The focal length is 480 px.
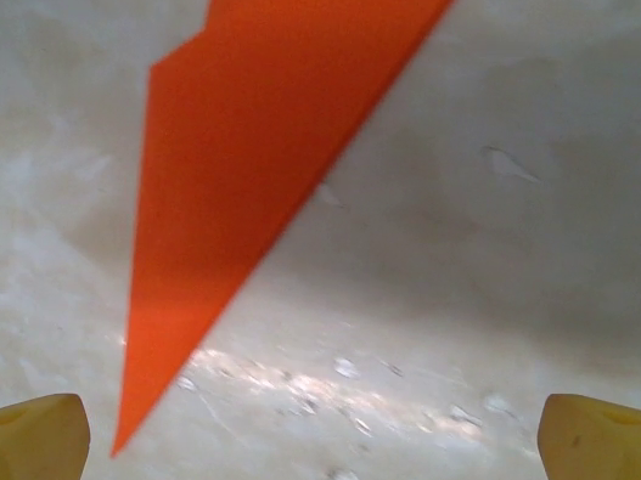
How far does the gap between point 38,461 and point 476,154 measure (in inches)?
4.98

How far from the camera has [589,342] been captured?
0.140 metres

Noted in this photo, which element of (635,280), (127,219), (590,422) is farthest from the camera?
(127,219)

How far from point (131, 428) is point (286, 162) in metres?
0.109

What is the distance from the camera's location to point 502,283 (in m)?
0.142

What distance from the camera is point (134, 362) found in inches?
6.39

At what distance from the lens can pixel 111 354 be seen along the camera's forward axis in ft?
0.547

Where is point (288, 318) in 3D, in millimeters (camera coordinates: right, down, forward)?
(-10, 25, 154)

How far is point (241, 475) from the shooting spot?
0.164 metres

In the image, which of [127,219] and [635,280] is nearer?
[635,280]

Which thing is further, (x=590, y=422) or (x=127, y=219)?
(x=127, y=219)

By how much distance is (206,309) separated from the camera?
15.6 centimetres

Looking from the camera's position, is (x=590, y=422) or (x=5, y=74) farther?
(x=5, y=74)

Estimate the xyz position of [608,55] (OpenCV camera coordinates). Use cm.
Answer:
(7.9, -5.1, 13.1)

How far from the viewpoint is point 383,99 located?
0.142m

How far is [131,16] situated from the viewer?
152mm

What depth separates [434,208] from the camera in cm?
14.3

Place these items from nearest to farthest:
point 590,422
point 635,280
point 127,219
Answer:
point 590,422, point 635,280, point 127,219

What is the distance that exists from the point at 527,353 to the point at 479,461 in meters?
0.038

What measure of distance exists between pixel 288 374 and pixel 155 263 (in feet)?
0.185

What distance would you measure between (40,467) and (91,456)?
0.109 metres

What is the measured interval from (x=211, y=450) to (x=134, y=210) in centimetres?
8.6

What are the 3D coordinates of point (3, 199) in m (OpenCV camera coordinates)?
(-0.114, -0.014, 0.168)
